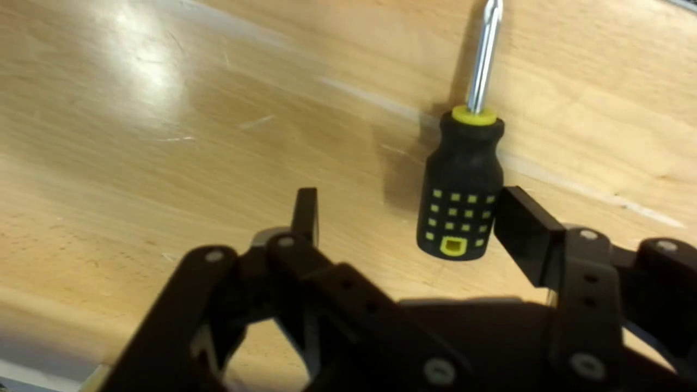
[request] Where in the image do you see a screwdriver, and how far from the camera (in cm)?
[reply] (463, 179), 14.6 cm
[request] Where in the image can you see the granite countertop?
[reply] No granite countertop visible.
